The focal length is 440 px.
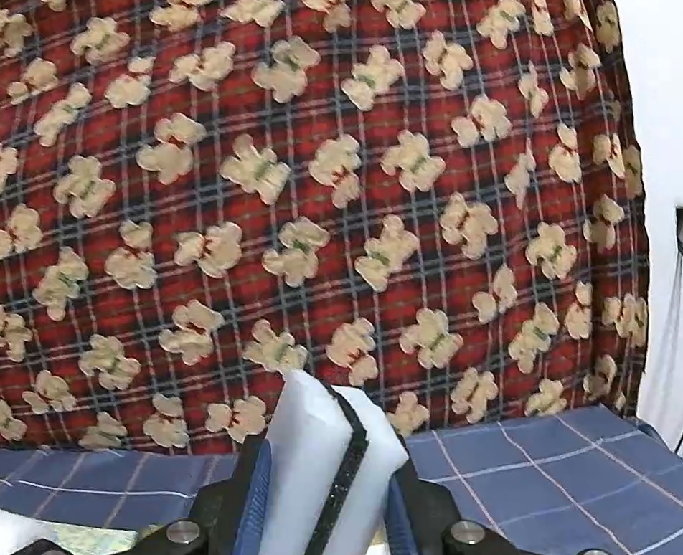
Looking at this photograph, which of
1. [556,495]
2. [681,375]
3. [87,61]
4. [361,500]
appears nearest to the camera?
[361,500]

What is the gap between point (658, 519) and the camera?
273 mm

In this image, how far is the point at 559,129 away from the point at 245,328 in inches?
19.09

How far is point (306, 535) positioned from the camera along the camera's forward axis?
0.093m

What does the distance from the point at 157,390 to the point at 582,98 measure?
0.680 meters

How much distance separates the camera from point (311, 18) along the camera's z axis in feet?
1.460

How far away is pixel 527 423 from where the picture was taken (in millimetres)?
522

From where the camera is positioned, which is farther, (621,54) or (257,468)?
(621,54)

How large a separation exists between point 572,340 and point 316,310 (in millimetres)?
353

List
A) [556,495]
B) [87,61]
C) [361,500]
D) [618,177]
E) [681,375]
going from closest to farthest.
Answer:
[361,500] → [556,495] → [87,61] → [618,177] → [681,375]

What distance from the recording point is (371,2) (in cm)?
46.9

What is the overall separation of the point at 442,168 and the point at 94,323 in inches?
17.59

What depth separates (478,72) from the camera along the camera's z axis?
50.3 cm

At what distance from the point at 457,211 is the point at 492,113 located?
138 millimetres

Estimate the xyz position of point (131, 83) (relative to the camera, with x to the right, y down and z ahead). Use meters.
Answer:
(-0.238, -0.235, 0.439)

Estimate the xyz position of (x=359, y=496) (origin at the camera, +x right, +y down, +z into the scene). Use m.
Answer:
(0.005, 0.051, 0.094)

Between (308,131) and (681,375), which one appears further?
(681,375)

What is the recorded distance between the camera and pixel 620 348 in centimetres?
52.2

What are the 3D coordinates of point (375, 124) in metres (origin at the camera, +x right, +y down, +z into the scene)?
(0.041, -0.179, 0.493)

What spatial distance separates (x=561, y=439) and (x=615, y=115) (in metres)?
0.440

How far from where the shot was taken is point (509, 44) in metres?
0.497

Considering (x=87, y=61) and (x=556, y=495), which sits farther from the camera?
(x=87, y=61)

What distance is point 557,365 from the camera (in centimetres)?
54.5
